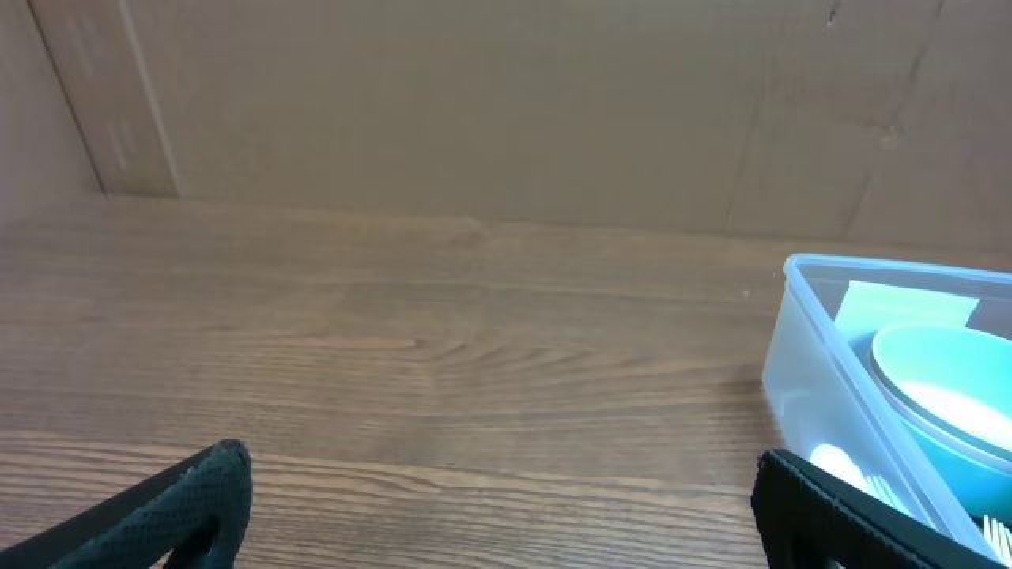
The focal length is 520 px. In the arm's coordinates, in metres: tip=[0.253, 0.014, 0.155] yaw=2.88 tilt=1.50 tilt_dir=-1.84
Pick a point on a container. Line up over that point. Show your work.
Container: pixel (834, 413)
Going straight down, the gripper lands: below the picture
Error right in the picture ≈ 0.173 m
Error up in the picture ≈ 0.126 m
Picture right, in the arm's axes = (cos(yaw), sin(yaw)) = (cos(2.88), sin(2.88)) = (-0.966, 0.259)
Picture up, in the arm's axes = (-sin(yaw), cos(yaw)) = (-0.259, -0.966)
Move = error right × picture right + error up × picture up = 0.173 × (-0.966, 0.259) + 0.126 × (-0.259, -0.966) = (-0.200, -0.077) m
Target = tip + move = (0.253, 0.014) + (-0.200, -0.077) = (0.053, -0.063) m
Distance to move = √((-0.200)² + (-0.077)²) = 0.214 m
Already lined up (within 0.02 m)? 0.214 ≥ 0.02, so no
